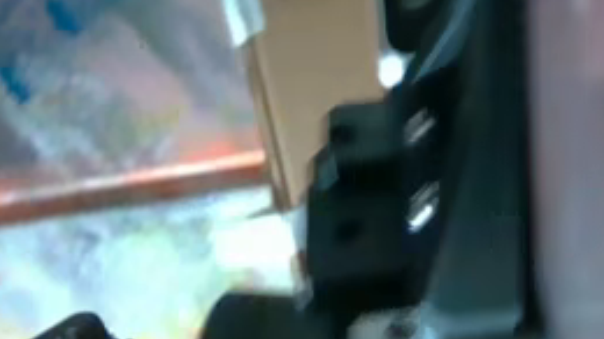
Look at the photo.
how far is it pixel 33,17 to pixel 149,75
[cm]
14.8 cm or so.
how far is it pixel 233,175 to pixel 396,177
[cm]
73.6 cm or so.
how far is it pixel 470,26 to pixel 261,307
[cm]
15.7 cm or so.
